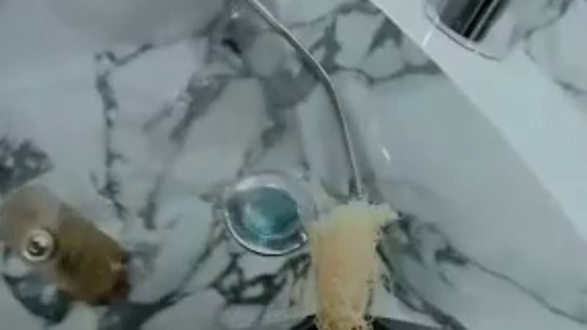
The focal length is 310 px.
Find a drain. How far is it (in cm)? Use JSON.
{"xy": [265, 210], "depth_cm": 20.0}
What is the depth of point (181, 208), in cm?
18.1
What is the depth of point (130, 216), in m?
0.167
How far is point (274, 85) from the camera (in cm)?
24.2
